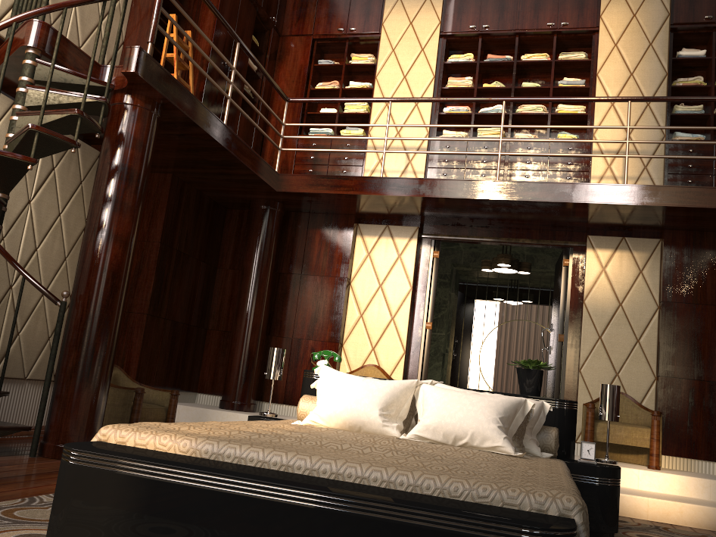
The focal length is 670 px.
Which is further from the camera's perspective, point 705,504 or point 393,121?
point 393,121

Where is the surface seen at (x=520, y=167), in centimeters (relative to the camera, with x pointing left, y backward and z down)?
(-150, -621, -94)

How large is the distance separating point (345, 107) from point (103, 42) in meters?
3.07

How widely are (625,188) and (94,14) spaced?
423 cm

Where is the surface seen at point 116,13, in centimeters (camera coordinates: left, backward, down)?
(190, -527, -201)

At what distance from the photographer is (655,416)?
4975 millimetres

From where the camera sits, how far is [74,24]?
482 cm

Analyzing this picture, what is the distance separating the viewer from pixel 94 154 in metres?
5.12

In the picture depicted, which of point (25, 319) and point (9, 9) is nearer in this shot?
point (9, 9)

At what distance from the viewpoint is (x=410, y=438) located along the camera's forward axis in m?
2.96

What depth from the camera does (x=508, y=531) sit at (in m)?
1.50

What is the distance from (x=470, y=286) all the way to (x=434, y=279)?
1.77 metres

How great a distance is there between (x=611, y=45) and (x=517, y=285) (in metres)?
2.84

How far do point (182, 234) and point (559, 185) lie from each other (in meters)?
3.24

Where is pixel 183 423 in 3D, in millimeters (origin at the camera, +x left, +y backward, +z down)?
(646, -2488, 572)

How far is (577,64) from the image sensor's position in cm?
642

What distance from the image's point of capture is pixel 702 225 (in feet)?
17.7

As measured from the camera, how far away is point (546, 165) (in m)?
6.14

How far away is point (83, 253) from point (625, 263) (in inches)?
169

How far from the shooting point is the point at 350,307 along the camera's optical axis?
247 inches

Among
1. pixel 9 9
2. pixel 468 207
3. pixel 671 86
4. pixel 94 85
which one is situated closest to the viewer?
pixel 94 85

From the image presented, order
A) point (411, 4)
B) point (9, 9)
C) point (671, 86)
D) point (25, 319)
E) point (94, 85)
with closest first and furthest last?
1. point (94, 85)
2. point (9, 9)
3. point (25, 319)
4. point (671, 86)
5. point (411, 4)
